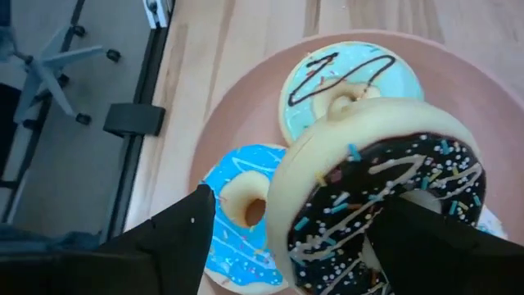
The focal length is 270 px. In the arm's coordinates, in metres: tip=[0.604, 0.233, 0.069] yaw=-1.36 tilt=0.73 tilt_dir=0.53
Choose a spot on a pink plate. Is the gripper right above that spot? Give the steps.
Pink plate: at (464, 90)
Going straight down, the gripper lands at: (306, 210)
Error right in the picture ≈ 0.088 m
Error up in the picture ≈ 0.059 m
Picture right, in the arm's axes = (cos(yaw), sin(yaw)) = (cos(-1.36), sin(-1.36)) = (0.209, -0.978)
Picture up, in the arm's axes = (-sin(yaw), cos(yaw)) = (0.978, 0.209)
Move = error right * picture right + error up * picture up = 0.088 * (0.209, -0.978) + 0.059 * (0.978, 0.209) = (0.076, -0.074) m
New position = tip + move = (0.604, 0.233) + (0.076, -0.074) = (0.680, 0.159) m
Distance to move = sqrt(0.076^2 + (-0.074)^2) = 0.106 m
Lined up (within 0.02 m)? 0.106 >= 0.02, so no
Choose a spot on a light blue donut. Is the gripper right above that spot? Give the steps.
Light blue donut: at (241, 260)
Going straight down, the gripper lands at: (306, 210)
Error right in the picture ≈ -0.027 m
Error up in the picture ≈ -0.026 m
Picture right, in the arm's axes = (cos(yaw), sin(yaw)) = (cos(-1.36), sin(-1.36)) = (0.209, -0.978)
Picture up, in the arm's axes = (-sin(yaw), cos(yaw)) = (0.978, 0.209)
Move = error right * picture right + error up * picture up = -0.027 * (0.209, -0.978) + (-0.026) * (0.978, 0.209) = (-0.031, 0.021) m
New position = tip + move = (0.604, 0.233) + (-0.031, 0.021) = (0.573, 0.254) m
Distance to move = sqrt((-0.031)^2 + 0.021^2) = 0.037 m
Lined up (within 0.02 m)? 0.037 >= 0.02, so no
